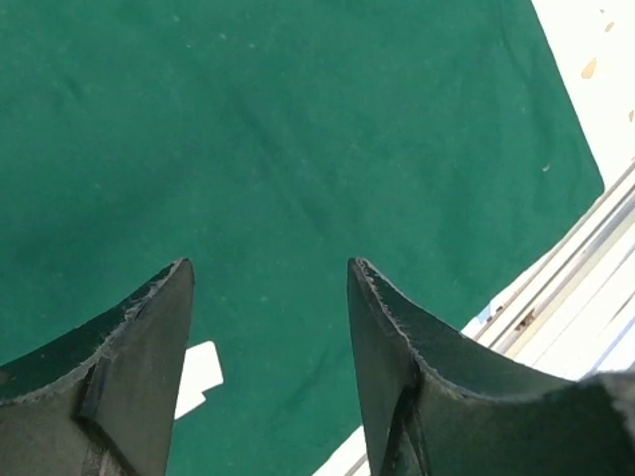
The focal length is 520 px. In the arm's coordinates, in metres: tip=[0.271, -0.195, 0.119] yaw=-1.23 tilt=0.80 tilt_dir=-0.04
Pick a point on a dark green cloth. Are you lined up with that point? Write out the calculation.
Dark green cloth: at (269, 68)
Where the gripper would land if lowered straight down: (201, 207)
Offset right in the picture ≈ 0.033 m
Offset up in the picture ≈ 0.065 m
Picture right, in the arm's axes = (cos(yaw), sin(yaw)) = (cos(-1.23), sin(-1.23)) = (0.334, -0.942)
Picture up, in the arm's axes = (-sin(yaw), cos(yaw)) = (0.942, 0.334)
Move = offset right × picture right + offset up × picture up = 0.033 × (0.334, -0.942) + 0.065 × (0.942, 0.334) = (0.072, -0.009) m
New position = tip + move = (0.271, -0.195) + (0.072, -0.009) = (0.343, -0.204) m
Length of the move = √(0.072² + (-0.009)²) = 0.073 m
Lined up (within 0.02 m)? 0.073 ≥ 0.02, so no
